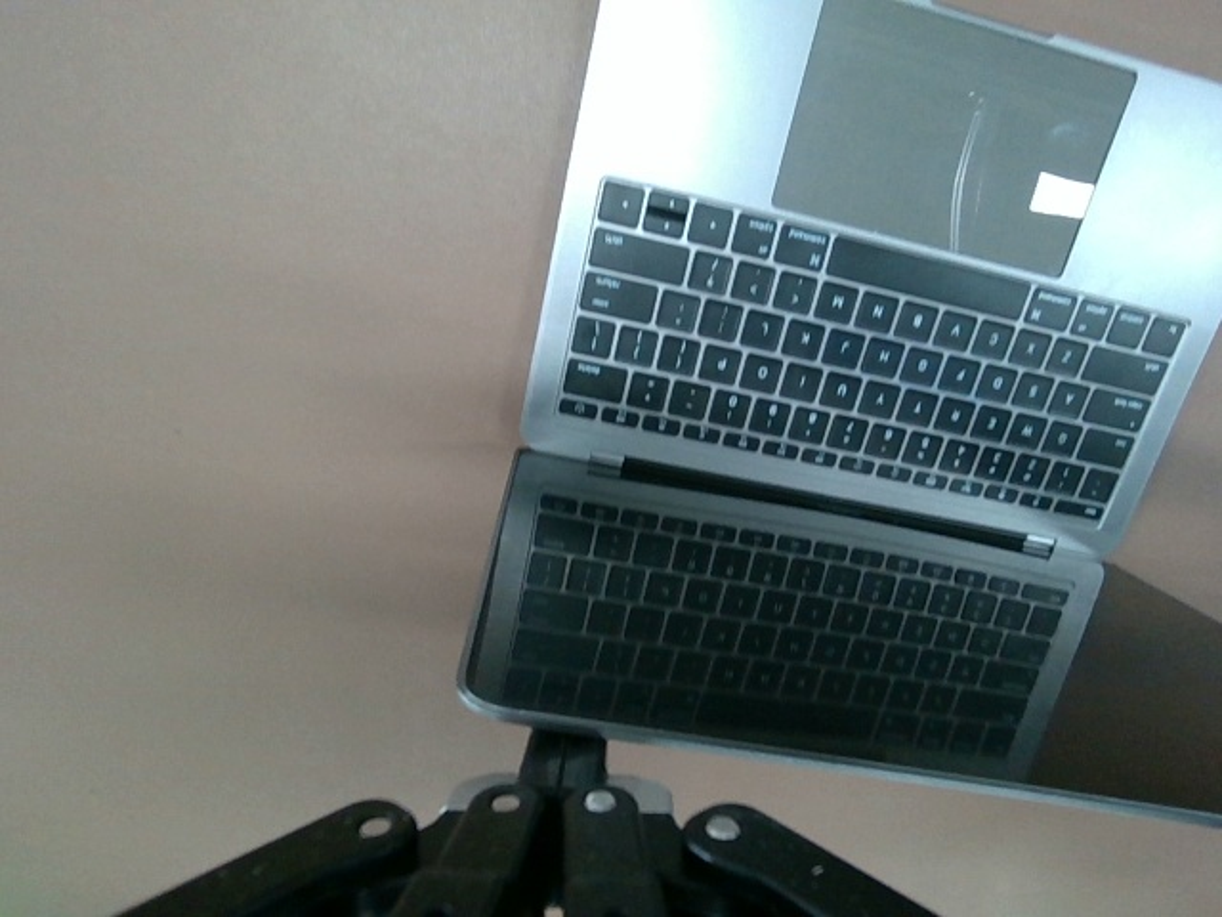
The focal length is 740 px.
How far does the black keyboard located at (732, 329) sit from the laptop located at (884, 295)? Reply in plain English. They're about 2.7 inches apart.
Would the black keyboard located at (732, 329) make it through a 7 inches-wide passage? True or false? true
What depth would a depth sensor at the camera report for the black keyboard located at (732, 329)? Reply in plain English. Its depth is about 12.6 inches.
